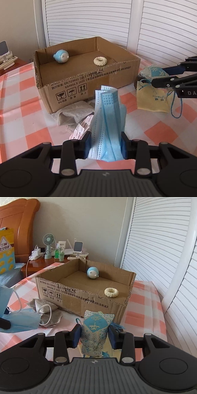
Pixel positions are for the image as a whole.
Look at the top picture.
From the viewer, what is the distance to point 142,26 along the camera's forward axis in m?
0.463

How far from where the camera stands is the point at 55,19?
0.764 metres

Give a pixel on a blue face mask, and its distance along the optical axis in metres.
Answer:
(109,116), 0.128 metres

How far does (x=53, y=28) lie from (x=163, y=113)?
0.937 meters

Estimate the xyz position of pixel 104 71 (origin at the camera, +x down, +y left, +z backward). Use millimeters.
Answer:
(-61, -14, -279)

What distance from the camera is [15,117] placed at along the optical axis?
0.887 ft

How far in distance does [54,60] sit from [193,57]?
0.436 m

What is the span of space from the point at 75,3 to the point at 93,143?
30.81 inches

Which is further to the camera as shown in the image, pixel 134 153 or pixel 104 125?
pixel 104 125

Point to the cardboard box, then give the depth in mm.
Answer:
[66,90], 258 mm

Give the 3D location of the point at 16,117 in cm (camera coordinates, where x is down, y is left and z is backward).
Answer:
(4.4, 20.5, -27.1)

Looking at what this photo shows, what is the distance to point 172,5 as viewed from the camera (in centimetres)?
32.6

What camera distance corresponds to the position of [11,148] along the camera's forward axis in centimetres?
21.1

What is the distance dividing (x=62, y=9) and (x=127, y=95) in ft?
2.458

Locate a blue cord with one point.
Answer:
(181, 108)

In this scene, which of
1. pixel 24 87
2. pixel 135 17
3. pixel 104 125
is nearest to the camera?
pixel 104 125

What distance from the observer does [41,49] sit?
0.397 metres

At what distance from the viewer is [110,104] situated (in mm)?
126

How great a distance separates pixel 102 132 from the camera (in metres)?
0.131

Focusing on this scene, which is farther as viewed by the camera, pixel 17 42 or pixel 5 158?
pixel 17 42
